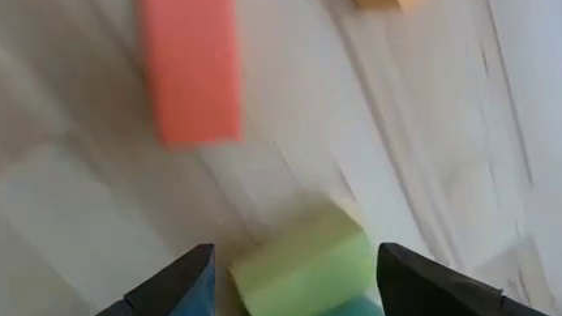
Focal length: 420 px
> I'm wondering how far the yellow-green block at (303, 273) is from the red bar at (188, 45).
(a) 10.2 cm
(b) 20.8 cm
a
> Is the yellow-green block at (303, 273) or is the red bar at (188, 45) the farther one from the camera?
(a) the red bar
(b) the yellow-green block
b
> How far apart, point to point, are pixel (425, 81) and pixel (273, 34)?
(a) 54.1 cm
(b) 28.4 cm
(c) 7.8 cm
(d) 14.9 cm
c
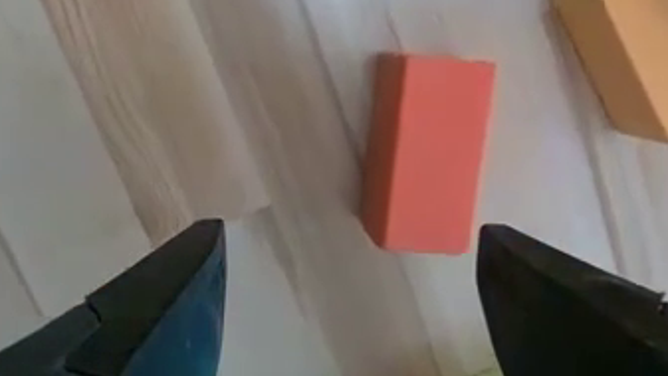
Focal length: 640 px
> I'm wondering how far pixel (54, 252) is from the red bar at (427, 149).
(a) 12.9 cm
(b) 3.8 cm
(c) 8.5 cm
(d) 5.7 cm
a
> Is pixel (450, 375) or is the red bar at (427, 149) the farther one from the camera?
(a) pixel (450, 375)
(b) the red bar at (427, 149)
a
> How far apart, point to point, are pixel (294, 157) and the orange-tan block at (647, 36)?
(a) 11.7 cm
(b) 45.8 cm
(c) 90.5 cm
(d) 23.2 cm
a
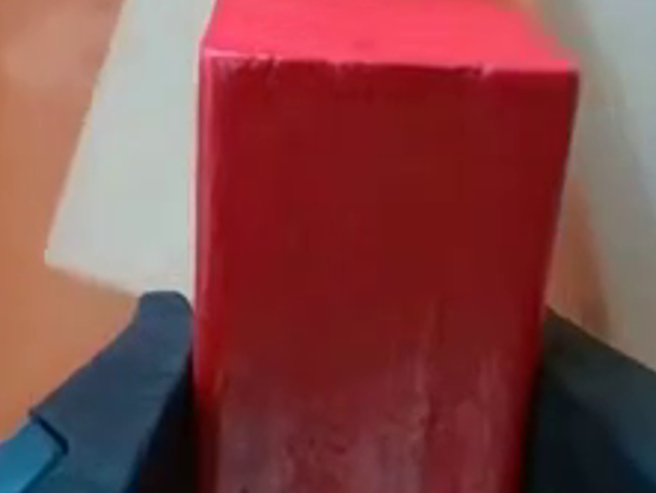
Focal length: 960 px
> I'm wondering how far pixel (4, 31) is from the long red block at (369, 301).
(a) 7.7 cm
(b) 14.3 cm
b
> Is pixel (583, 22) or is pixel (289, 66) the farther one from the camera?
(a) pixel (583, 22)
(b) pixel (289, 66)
a
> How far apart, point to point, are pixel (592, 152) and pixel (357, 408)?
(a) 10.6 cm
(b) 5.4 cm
a
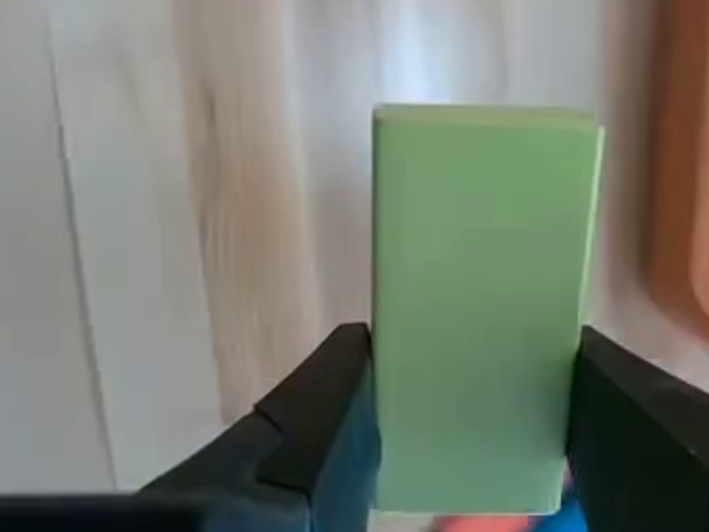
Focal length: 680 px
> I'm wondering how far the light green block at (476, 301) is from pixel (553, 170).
2.1 cm.
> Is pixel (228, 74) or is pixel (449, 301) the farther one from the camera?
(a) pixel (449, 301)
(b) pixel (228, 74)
b
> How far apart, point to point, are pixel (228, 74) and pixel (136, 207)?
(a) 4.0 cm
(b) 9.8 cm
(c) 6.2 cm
c
